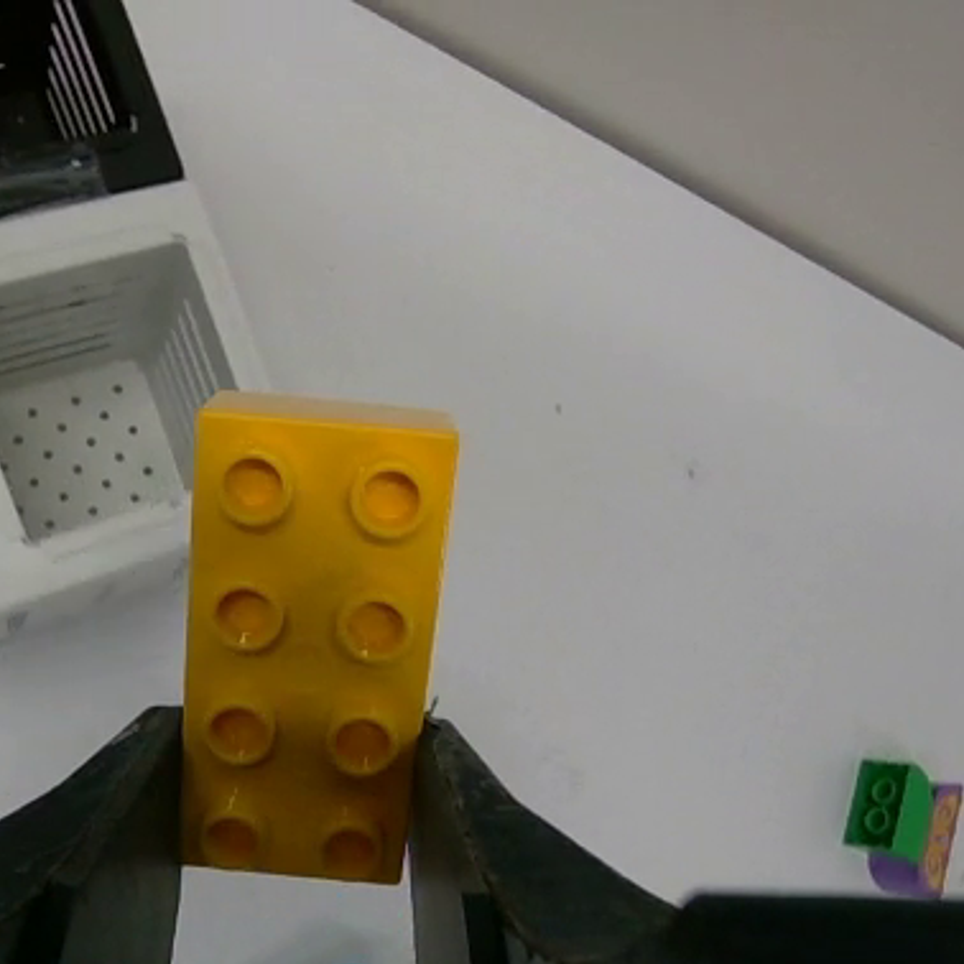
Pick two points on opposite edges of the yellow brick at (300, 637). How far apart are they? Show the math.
Actual size ~ 3.1 cm
Opposite edges: (190, 626), (429, 650)
Size in the image = sqrt((429 - 190)**2 + (650 - 626)**2) = 240 px
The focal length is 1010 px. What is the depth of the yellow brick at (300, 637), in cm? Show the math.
Depth = focal length * actual size / size in the image = 1010 * 3.1 / 240 = 13.0 cm
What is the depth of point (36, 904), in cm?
7.7
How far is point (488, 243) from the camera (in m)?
0.486
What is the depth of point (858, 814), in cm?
52.6
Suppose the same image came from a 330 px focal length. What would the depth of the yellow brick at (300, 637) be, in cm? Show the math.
Depth = focal length * actual size / size in the image = 330 * 3.1 / 240 = 4.3 cm
